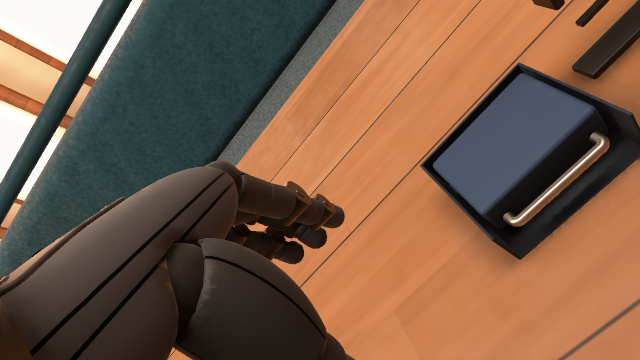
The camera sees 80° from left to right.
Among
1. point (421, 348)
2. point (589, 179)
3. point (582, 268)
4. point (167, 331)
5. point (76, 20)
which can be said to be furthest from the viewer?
point (76, 20)

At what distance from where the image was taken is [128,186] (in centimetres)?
179.2

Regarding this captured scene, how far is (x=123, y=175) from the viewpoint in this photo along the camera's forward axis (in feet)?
5.755

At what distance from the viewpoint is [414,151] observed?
21.61 inches

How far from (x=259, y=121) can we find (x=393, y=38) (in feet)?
3.442

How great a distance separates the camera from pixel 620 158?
35.2 centimetres

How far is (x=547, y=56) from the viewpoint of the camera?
17.93 inches

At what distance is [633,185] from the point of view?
33.9 centimetres

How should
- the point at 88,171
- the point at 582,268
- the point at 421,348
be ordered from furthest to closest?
1. the point at 88,171
2. the point at 421,348
3. the point at 582,268

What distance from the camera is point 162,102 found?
5.330 feet

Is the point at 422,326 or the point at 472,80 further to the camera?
the point at 472,80

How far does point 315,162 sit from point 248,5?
1068mm

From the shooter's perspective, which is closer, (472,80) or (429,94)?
(472,80)

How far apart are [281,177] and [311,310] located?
709mm

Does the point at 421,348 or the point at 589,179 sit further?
the point at 421,348

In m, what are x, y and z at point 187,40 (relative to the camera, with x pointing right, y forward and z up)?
(-0.527, 1.520, 0.554)

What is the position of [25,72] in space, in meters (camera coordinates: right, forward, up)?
(-1.577, 2.047, 0.576)

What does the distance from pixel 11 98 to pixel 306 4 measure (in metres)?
1.613

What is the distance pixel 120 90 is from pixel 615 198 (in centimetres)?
165.6

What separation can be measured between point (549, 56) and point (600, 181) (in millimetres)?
177

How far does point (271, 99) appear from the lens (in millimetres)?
1680

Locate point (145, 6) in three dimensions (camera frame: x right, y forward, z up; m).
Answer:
(-0.660, 1.447, 0.657)

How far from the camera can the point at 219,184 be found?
0.105 meters
